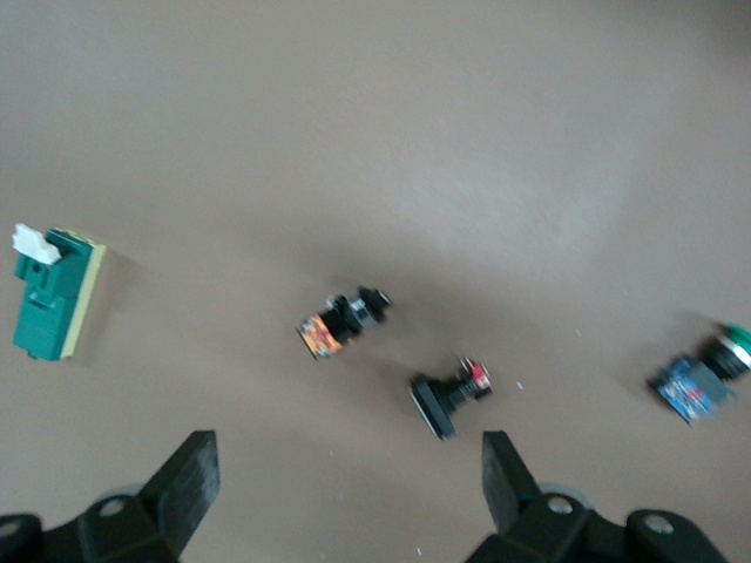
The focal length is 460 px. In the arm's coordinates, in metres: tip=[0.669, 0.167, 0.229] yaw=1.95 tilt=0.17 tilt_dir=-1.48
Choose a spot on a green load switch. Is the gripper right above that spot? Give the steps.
Green load switch: at (59, 290)
Going straight down, the gripper lands at: (408, 333)
Gap right in the image ≈ -0.311 m
Gap up in the image ≈ 0.041 m
Image right, in the arm's axes = (cos(yaw), sin(yaw)) = (cos(1.95), sin(1.95)) = (-0.370, 0.929)
Image up, in the arm's axes = (-sin(yaw), cos(yaw)) = (-0.929, -0.370)
Move = gap right × image right + gap up × image up = -0.311 × (-0.370, 0.929) + 0.041 × (-0.929, -0.370) = (0.077, -0.304) m
New position = tip + move = (0.669, 0.167) + (0.077, -0.304) = (0.746, -0.137) m
Length of the move = √(0.077² + (-0.304)²) = 0.314 m
Lined up (within 0.02 m)? 0.314 ≥ 0.02, so no
